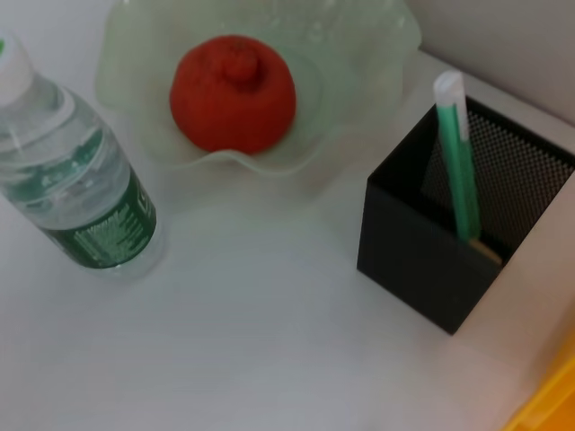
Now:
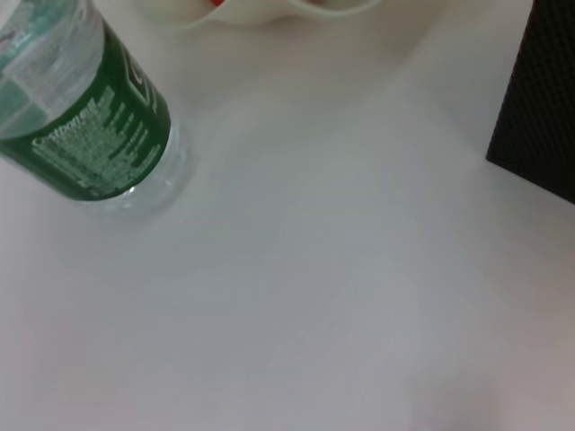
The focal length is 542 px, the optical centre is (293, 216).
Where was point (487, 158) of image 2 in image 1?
[357, 268]
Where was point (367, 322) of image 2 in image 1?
[269, 368]
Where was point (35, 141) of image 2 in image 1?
[77, 232]
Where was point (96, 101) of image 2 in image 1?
[118, 212]
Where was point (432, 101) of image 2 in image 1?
[329, 227]
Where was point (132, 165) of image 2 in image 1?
[129, 249]
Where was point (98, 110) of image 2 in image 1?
[118, 217]
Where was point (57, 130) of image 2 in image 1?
[92, 227]
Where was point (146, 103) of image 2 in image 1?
[145, 212]
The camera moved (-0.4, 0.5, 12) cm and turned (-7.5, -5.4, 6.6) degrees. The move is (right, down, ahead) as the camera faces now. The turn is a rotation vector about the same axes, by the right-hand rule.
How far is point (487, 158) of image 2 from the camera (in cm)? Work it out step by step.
In image 1: (357, 268)
Lens distortion: small
Corrected for the turn = (357, 268) rotated by (7.5, 5.4, -6.6) degrees = (411, 186)
Parallax in x = 411 - 487 = -76 px
Pixels from centre = 411 - 293 = 118 px
Depth = (focal length * move right - pixels from centre * move ahead) / parallax = (542 * (-0.4) - 118 * 12) / (-76) = (-216.8 - 1416) / (-76) = -1632.8 / (-76) = 21.5 cm
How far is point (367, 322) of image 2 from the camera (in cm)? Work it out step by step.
In image 1: (269, 368)
Lens distortion: small
Corrected for the turn = (269, 368) rotated by (7.5, 5.4, -6.6) degrees = (333, 293)
Parallax in x = 333 - 367 = -34 px
Pixels from centre = 333 - 293 = 40 px
Depth = (focal length * move right - pixels from centre * move ahead) / parallax = (542 * (-0.4) - 40 * 12) / (-34) = (-216.8 - 480) / (-34) = -696.8 / (-34) = 20.5 cm
